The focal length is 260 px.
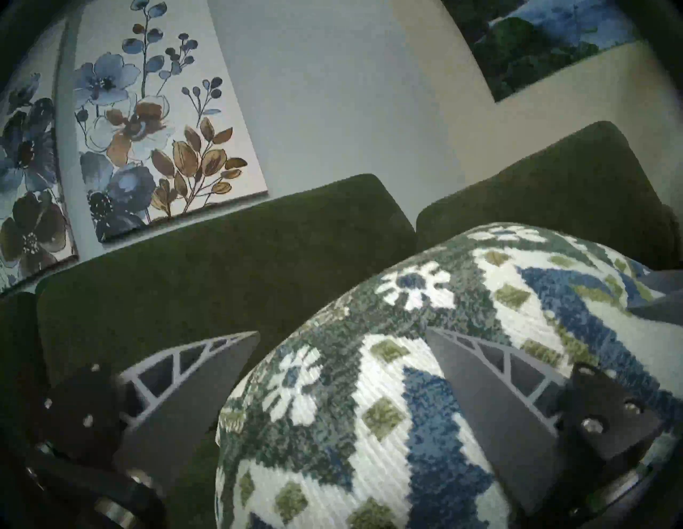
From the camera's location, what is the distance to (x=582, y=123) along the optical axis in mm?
906

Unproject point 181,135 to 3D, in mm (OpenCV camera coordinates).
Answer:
(-570, -461, 850)

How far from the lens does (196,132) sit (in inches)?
34.41

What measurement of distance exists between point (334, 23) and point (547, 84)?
1.120 metres

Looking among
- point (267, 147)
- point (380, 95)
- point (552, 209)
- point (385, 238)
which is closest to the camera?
point (552, 209)

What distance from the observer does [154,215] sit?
806 millimetres

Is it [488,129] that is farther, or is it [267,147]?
[488,129]

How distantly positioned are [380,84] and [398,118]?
207 mm

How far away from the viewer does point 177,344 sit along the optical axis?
0.456 meters

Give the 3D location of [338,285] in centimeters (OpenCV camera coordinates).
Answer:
(-0.2, 5.2, 59.9)

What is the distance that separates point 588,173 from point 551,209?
0.273 ft

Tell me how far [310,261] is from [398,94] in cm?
126.7

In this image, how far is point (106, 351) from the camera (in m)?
0.414

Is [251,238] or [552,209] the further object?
[251,238]

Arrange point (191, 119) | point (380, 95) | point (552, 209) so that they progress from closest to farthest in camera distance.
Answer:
point (552, 209) → point (191, 119) → point (380, 95)

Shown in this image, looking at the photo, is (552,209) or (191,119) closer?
(552,209)

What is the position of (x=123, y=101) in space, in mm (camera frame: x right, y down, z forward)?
(-779, -584, 752)

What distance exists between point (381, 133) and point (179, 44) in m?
0.989

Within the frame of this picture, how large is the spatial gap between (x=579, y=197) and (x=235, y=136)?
1042mm

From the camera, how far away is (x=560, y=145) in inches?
15.17

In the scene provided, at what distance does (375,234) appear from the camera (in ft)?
2.280

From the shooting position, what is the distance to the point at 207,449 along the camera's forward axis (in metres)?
0.371

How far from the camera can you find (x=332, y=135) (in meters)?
1.157
